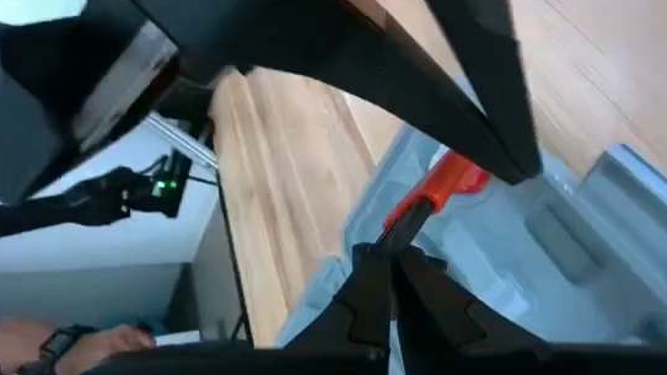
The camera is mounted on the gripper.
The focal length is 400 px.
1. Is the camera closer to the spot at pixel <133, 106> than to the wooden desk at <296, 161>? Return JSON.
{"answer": true}
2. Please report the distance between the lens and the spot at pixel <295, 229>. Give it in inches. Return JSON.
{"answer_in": 13.7}
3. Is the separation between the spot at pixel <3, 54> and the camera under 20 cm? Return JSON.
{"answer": true}
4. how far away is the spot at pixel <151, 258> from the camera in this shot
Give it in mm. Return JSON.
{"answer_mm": 3109}
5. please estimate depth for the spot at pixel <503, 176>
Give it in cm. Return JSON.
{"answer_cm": 9.8}
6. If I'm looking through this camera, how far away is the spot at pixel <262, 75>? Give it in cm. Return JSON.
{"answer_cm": 43.1}
